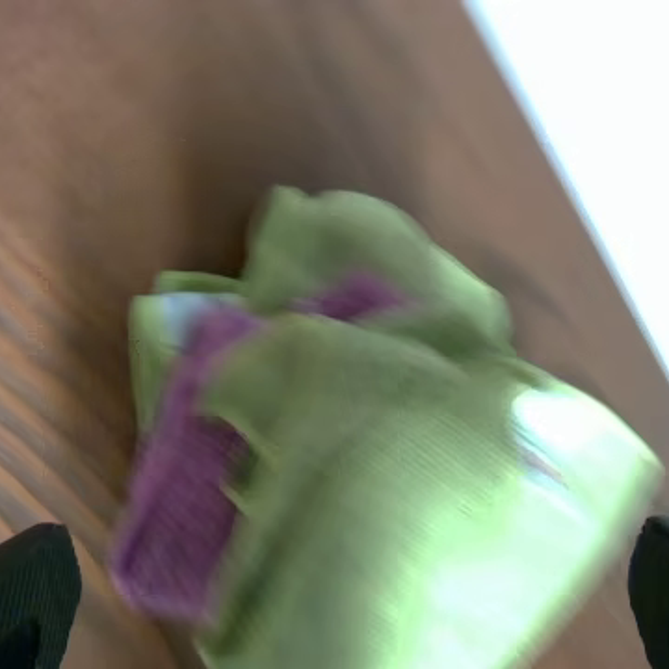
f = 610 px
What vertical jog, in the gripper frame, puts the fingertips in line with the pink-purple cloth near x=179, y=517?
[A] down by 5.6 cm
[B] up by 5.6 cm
A
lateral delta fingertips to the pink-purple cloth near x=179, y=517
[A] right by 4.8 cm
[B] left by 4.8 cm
B
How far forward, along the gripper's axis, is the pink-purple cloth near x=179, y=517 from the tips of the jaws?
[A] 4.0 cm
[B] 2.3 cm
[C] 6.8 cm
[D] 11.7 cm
C
